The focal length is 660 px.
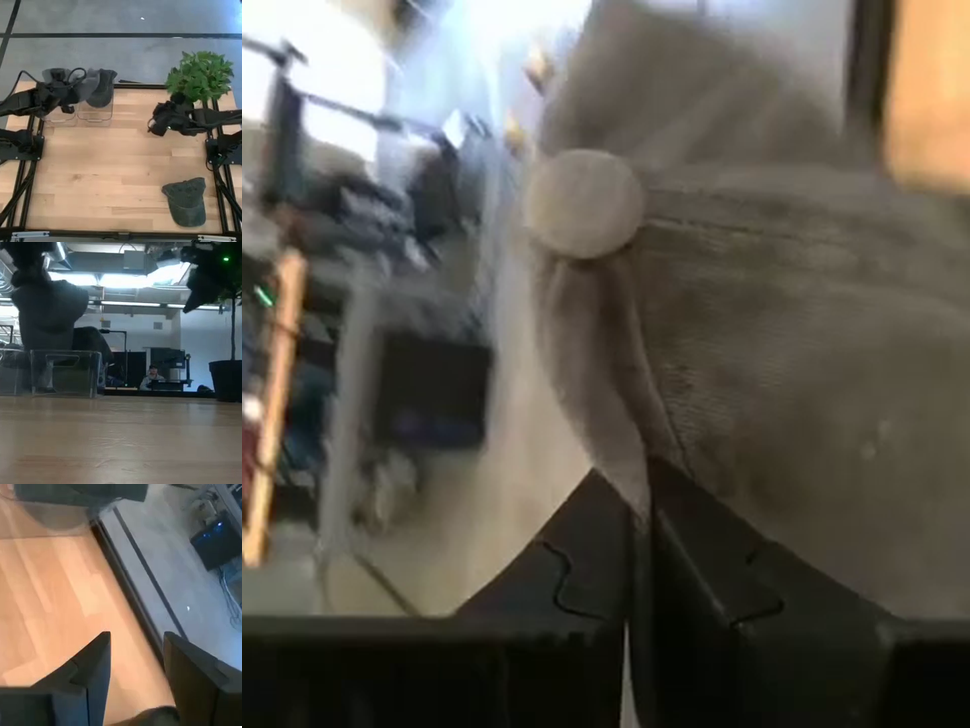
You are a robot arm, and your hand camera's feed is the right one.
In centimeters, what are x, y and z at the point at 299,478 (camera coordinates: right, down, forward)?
(-131.7, 49.1, 273.3)

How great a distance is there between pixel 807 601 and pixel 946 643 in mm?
28

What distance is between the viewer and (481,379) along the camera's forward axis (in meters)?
2.808

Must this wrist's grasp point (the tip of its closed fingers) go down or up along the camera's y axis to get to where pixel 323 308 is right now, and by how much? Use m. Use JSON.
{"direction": "up", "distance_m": 0.261}

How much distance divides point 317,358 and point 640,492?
9.990 ft

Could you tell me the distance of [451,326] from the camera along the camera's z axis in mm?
3005

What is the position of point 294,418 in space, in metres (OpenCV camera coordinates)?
(-1.398, 0.240, 2.848)

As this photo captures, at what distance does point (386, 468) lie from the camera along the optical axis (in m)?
3.165

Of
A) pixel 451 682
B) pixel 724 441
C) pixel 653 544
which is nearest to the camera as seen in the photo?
pixel 451 682

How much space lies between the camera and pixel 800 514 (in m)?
0.111

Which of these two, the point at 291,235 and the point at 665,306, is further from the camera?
the point at 291,235

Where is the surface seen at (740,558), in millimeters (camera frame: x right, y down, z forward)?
(14, 21, 70)

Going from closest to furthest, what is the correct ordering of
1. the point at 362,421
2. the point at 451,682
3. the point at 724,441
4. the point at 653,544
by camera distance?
the point at 451,682
the point at 653,544
the point at 724,441
the point at 362,421

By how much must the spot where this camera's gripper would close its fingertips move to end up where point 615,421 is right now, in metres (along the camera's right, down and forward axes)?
(-0.003, -0.011, -0.009)

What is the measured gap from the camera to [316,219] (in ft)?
9.772

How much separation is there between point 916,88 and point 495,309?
255.9cm

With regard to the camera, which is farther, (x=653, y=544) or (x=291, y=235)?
(x=291, y=235)

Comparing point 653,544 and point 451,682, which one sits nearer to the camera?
point 451,682

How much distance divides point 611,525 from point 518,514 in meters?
2.519

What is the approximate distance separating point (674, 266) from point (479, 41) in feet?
11.705

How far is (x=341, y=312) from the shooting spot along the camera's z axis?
2773 millimetres

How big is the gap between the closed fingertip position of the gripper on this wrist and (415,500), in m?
3.510

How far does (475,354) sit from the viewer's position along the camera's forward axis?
2794 millimetres

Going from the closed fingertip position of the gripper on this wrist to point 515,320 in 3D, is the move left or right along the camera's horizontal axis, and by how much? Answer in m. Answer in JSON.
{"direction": "left", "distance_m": 0.379}

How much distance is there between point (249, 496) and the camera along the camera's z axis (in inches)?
96.99

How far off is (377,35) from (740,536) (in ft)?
15.176

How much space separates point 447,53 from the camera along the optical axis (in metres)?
3.583
